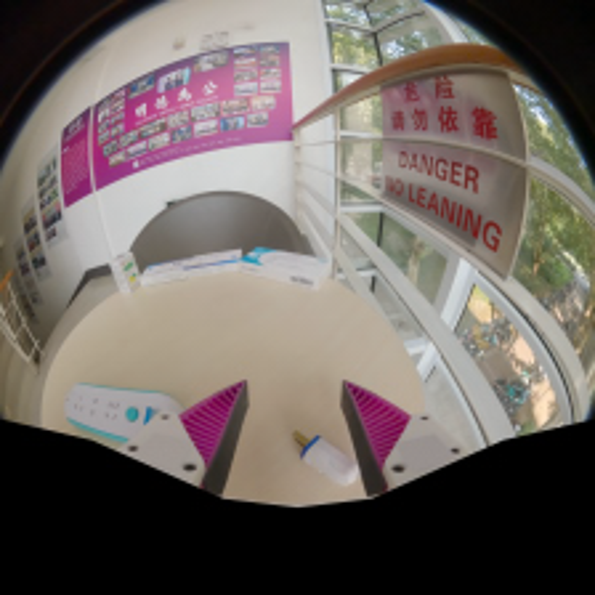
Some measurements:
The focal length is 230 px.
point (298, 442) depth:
0.18 metres
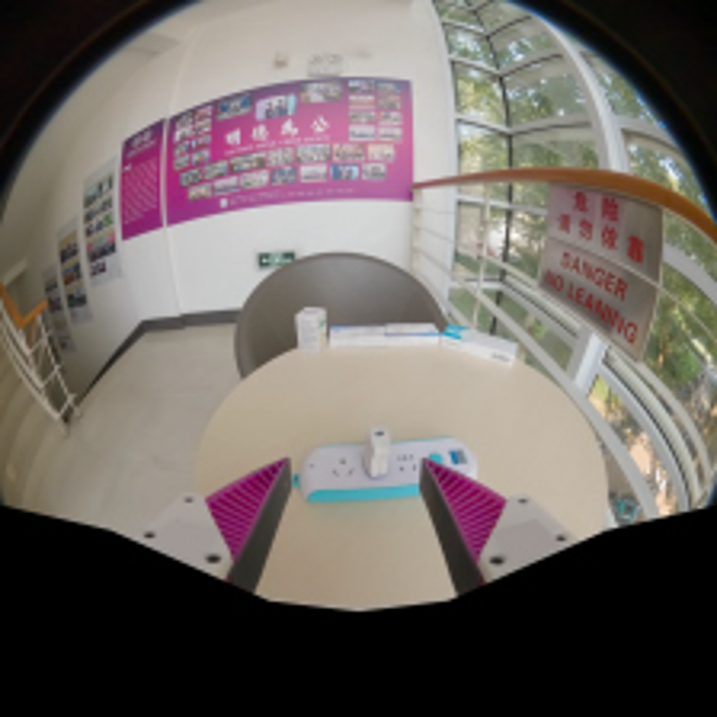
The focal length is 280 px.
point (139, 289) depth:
2.21 metres
